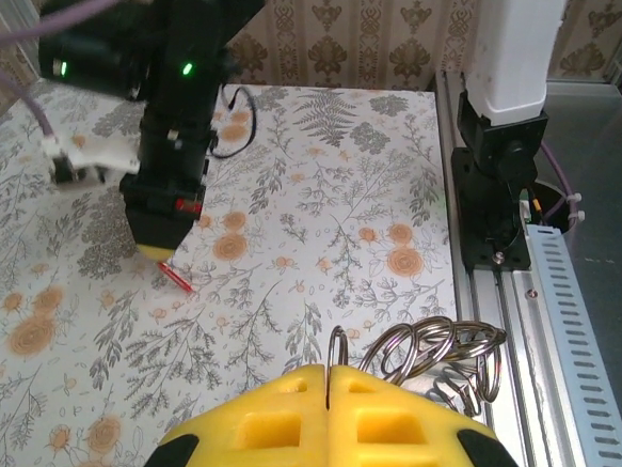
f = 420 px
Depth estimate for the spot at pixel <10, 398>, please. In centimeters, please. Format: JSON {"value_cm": 39.0}
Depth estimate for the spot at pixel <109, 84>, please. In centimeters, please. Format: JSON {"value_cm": 29.8}
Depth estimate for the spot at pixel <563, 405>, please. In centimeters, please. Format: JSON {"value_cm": 36.1}
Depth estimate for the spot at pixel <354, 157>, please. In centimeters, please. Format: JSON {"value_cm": 58.2}
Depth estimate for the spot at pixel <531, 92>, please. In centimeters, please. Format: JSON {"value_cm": 36.1}
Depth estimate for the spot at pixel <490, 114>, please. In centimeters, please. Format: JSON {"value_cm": 38.0}
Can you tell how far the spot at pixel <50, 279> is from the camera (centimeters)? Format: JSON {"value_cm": 47.4}
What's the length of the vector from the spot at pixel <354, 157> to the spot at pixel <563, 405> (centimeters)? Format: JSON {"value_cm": 37.7}
